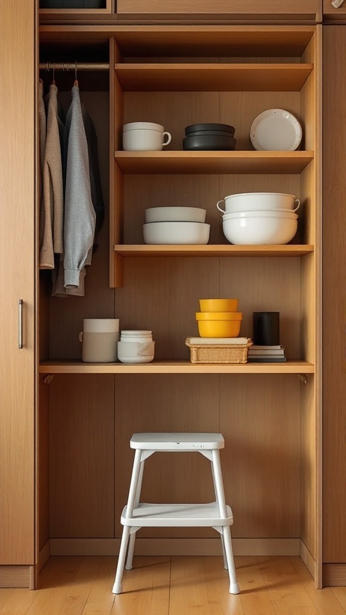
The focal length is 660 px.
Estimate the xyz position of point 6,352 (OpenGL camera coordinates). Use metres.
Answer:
(-0.64, -0.17, -2.53)

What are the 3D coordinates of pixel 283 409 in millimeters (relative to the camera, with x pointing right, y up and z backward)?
(494, -454, -2938)

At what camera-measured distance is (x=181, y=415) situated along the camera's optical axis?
2.95 m

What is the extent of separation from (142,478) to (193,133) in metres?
1.45

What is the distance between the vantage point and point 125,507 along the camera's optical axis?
8.67 feet

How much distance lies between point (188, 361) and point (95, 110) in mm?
1203

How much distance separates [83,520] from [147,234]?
1306 millimetres

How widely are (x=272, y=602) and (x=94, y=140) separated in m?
2.02

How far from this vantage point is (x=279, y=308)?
2.94m

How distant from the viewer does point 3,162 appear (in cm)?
252

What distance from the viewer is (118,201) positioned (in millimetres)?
2766

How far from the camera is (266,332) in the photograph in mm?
2793

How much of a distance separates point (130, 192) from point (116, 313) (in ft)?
1.80

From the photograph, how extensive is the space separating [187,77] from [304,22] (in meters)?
0.51

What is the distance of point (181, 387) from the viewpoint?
2.95 m

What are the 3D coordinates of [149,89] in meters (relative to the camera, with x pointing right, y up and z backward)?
(-0.10, 0.97, -2.93)

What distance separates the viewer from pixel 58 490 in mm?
2953

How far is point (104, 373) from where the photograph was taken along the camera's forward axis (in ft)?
8.95
